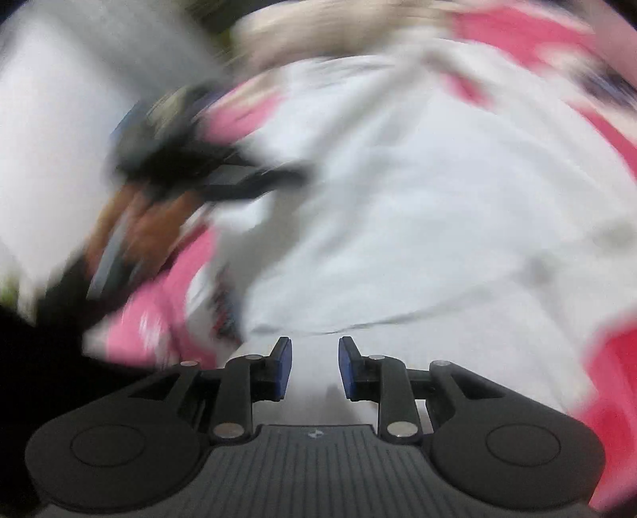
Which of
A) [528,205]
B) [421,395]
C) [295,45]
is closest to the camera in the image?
[421,395]

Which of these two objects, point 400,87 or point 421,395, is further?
point 400,87

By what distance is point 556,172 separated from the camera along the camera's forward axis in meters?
0.15

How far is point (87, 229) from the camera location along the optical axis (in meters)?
1.18

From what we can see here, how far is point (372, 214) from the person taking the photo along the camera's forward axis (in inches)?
9.66

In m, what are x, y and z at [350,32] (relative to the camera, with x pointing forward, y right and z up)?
(0.394, 0.059, 0.426)

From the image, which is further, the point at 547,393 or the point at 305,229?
the point at 305,229

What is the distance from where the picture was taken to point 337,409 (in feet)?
0.62

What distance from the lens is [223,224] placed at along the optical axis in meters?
0.39

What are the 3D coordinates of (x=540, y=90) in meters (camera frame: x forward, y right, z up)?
(0.194, 0.228, 0.187)

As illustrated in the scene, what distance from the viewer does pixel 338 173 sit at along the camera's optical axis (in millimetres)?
296

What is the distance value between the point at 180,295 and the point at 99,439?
36.7 cm

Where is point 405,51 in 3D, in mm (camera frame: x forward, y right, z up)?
(344, 133, 336)

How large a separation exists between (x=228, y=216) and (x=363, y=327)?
265mm

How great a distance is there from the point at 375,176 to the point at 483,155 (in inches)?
4.02

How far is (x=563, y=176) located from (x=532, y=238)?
5.9cm

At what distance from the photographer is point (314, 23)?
1.294ft

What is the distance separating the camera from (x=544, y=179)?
0.16 m

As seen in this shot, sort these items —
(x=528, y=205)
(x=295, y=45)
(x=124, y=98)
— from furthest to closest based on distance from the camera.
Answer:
(x=124, y=98), (x=295, y=45), (x=528, y=205)

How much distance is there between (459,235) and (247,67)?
70.7cm

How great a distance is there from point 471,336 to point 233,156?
21.8 cm

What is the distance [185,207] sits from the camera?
246 millimetres

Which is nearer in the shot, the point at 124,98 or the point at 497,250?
the point at 497,250
